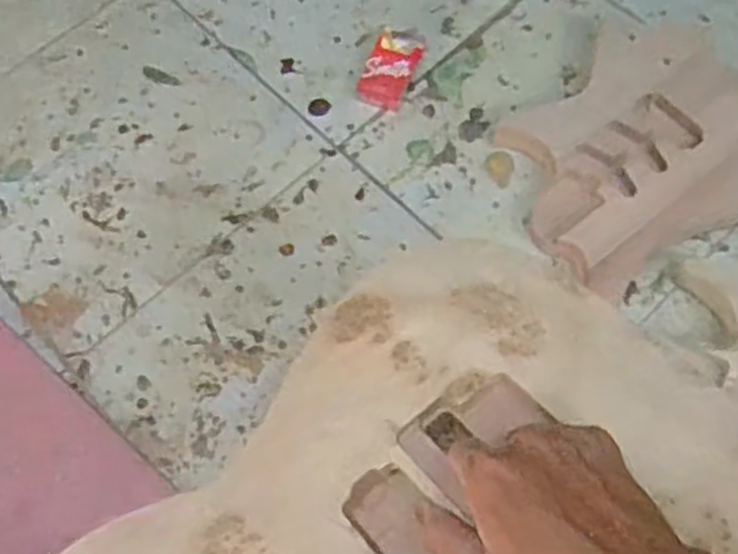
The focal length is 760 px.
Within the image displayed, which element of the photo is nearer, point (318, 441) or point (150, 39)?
point (318, 441)

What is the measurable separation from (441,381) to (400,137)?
1.730 feet

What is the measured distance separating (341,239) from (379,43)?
264 millimetres

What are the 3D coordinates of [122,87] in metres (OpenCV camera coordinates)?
(-0.317, -0.244, 0.980)

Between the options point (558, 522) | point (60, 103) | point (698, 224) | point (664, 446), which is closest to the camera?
point (558, 522)

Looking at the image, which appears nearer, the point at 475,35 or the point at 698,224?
the point at 698,224

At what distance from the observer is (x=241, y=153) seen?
3.050 ft

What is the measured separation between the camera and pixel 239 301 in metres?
0.851

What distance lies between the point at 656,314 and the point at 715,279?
0.076 meters

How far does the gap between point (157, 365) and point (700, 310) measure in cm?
58.2

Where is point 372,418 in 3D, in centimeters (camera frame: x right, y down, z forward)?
(0.2, 8.2, 44.2)

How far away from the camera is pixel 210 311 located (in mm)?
850

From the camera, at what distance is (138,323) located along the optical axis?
85.0 cm

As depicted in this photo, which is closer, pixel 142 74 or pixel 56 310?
pixel 56 310

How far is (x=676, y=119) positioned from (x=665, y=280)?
186 millimetres

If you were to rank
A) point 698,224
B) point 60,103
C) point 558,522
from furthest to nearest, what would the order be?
1. point 60,103
2. point 698,224
3. point 558,522

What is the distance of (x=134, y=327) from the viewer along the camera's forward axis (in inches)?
33.41

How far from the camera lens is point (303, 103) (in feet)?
3.135

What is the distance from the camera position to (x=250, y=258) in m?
0.874

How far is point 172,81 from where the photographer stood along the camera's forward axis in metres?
0.982

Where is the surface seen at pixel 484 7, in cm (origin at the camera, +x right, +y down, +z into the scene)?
(15.1, -35.2, 99.4)

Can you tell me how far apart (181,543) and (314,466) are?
0.086 m

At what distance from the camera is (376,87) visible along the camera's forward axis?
0.941m
